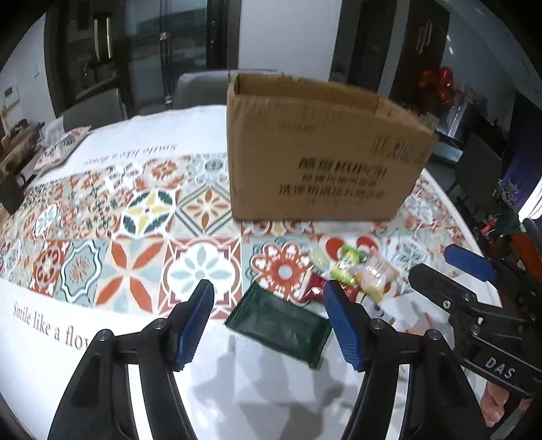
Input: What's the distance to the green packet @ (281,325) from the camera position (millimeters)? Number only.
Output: 170
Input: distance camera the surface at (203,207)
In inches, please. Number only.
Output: 10.6
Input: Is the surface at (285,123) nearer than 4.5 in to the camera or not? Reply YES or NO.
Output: NO
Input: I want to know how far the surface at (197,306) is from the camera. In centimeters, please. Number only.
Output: 9.1
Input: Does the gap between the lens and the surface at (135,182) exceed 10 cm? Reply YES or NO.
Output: YES
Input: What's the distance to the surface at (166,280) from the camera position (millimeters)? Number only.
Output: 200
